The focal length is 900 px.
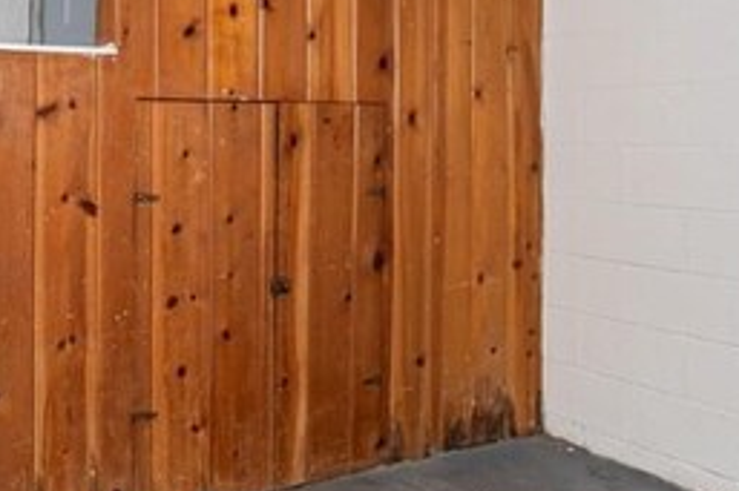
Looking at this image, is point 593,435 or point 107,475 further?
point 593,435

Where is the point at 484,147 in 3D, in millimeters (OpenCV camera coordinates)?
(448, -408, 3758)

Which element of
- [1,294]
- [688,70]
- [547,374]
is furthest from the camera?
[547,374]

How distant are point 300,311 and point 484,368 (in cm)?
95

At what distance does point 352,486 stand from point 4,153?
67.4 inches

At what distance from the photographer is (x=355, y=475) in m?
3.49

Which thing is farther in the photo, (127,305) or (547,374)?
(547,374)

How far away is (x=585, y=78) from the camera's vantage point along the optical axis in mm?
3762

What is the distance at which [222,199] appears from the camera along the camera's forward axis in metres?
3.06

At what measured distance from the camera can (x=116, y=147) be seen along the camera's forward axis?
2819mm

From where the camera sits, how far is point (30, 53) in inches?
103

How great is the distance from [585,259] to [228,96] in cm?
165

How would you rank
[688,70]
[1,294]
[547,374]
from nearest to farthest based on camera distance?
[1,294] < [688,70] < [547,374]

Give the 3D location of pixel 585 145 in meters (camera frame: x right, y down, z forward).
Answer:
(0.84, -0.42, 3.79)

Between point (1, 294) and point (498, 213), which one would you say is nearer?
point (1, 294)

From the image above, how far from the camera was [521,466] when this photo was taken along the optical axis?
12.1 ft

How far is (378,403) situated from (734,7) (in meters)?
1.88

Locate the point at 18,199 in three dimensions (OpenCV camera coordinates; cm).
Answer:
(-108, -14, 266)

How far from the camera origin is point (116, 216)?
285 centimetres

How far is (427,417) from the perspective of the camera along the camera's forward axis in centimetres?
370

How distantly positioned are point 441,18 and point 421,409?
1.52m

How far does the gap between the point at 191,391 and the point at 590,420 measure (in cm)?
168

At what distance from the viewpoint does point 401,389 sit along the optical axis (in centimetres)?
361
